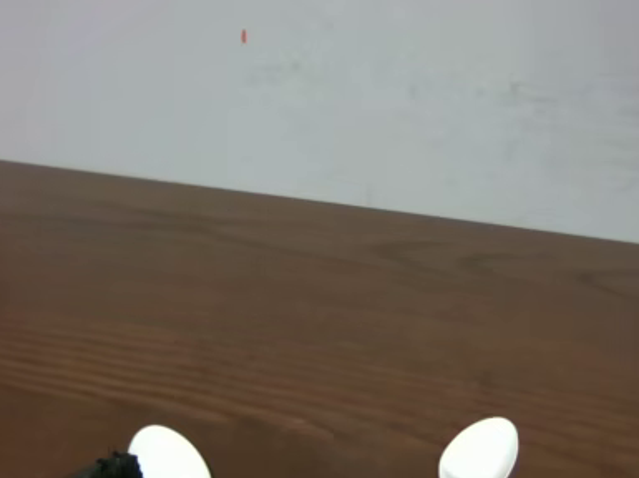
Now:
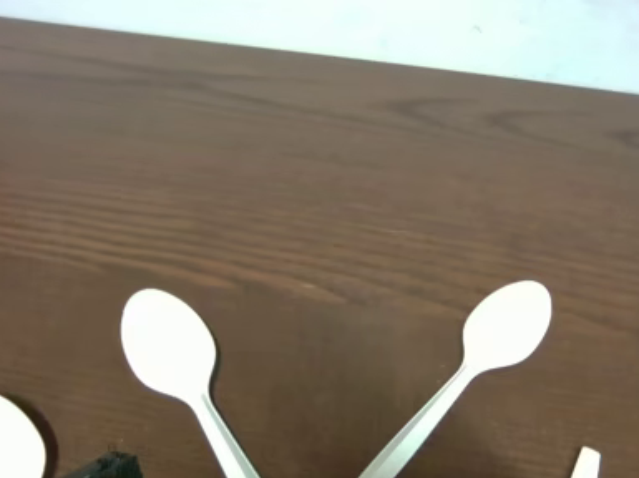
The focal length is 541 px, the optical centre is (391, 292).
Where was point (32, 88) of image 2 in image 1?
[53, 230]
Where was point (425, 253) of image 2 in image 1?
[405, 389]
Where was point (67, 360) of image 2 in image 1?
out of view
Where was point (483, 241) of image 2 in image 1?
[458, 377]
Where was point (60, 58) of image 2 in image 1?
[80, 203]
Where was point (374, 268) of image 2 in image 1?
[358, 403]
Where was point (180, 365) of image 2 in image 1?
out of view
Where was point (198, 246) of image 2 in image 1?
[198, 382]
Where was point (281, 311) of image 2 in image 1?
[272, 445]
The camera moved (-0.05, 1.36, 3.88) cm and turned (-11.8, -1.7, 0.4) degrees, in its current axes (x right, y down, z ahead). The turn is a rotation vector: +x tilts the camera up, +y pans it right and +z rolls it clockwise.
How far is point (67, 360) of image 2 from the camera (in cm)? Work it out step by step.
Match in image 1: out of view, so can't triangulate
Estimated depth ≈ 25.2 cm
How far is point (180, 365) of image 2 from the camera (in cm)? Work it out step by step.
Match in image 1: out of view, so can't triangulate
Estimated depth ≈ 24.5 cm
